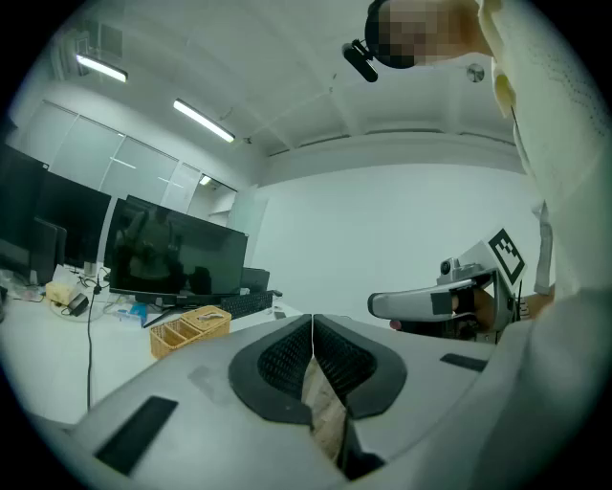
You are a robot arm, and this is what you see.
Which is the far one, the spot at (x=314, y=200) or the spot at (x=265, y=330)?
spot at (x=314, y=200)
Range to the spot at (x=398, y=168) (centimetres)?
155
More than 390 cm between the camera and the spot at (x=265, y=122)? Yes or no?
no
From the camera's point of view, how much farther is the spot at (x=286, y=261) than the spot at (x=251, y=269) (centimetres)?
117
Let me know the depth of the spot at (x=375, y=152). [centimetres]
183
